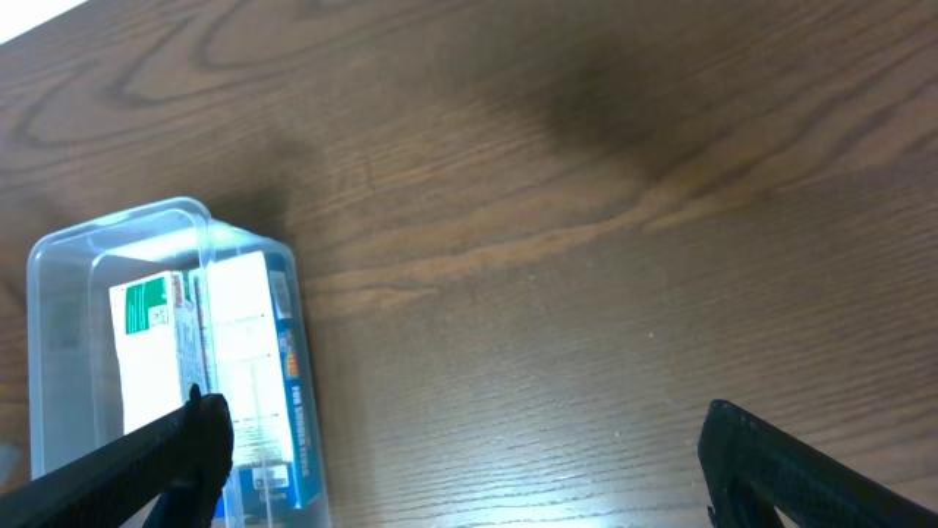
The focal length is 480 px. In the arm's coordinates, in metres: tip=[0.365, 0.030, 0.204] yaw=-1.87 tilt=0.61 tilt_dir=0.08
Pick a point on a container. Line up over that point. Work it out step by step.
Container: at (151, 239)
Going straight down, the gripper lands at: (552, 361)
Error right in the picture ~ -0.242 m
Error up in the picture ~ 0.075 m
Picture right, in the arm's axes = (cos(yaw), sin(yaw)) = (cos(-1.87), sin(-1.87)) = (-0.295, -0.956)
Picture up, in the arm's axes = (-sin(yaw), cos(yaw)) = (0.956, -0.295)
Move = error right * picture right + error up * picture up = -0.242 * (-0.295, -0.956) + 0.075 * (0.956, -0.295) = (0.143, 0.209) m
Target = tip + move = (0.365, 0.030) + (0.143, 0.209) = (0.508, 0.239) m
Distance to move = sqrt(0.143**2 + 0.209**2) = 0.253 m
Lined up before moving (within 0.02 m)? 0.253 >= 0.02, so no
